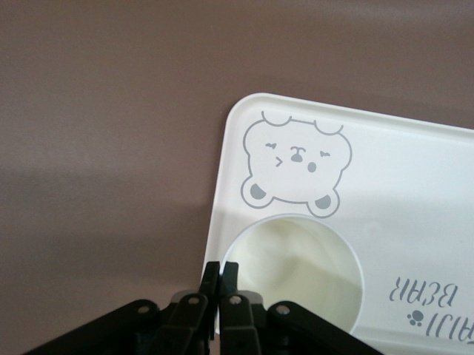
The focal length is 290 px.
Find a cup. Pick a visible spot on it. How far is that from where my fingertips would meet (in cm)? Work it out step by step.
Where the fingertips would meet: at (221, 289), depth ~ 16.4 cm
Cup: at (296, 271), depth ~ 22.1 cm
Ahead = object depth - fingertip depth = 22.1 - 16.4 = 5.7 cm
Right of the fingertips ~ 5.4 cm
Down from the fingertips ~ 0.7 cm
Distance = sqrt(ahead**2 + right**2 + down**2) = sqrt(5.7**2 + 5.4**2 + 0.7**2) = 7.9 cm
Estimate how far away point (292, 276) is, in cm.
22.1
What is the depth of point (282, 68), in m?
0.271
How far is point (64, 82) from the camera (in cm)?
26.2
